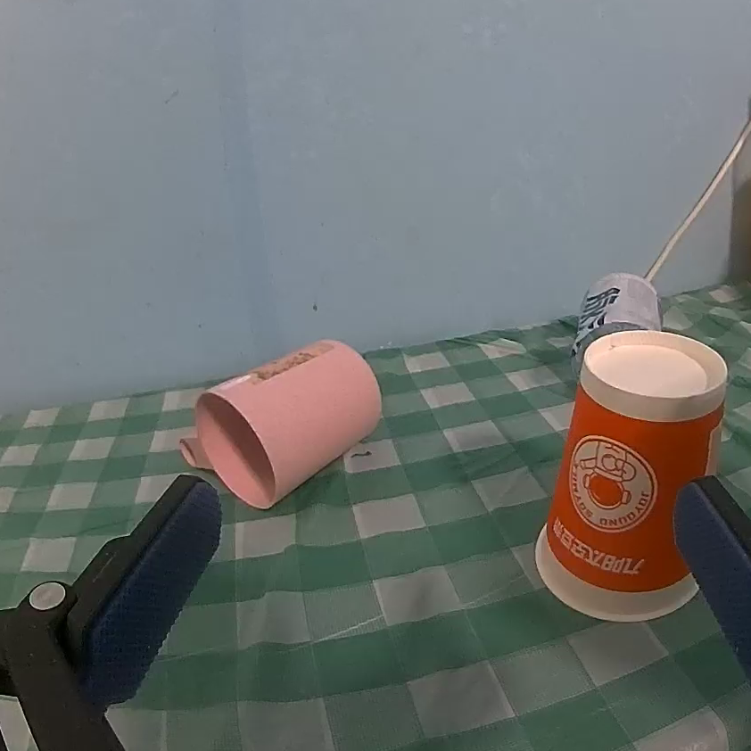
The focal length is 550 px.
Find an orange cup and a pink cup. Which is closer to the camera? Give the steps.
Orange cup: pixel (631, 481), depth ≈ 18.8 cm
Pink cup: pixel (292, 423), depth ≈ 27.5 cm
Depths: 18.8 < 27.5
Closer: orange cup
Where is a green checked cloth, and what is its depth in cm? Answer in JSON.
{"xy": [359, 655], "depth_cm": 19.5}
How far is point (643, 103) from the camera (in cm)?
48.3
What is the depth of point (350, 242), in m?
0.444
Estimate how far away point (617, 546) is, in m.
0.197
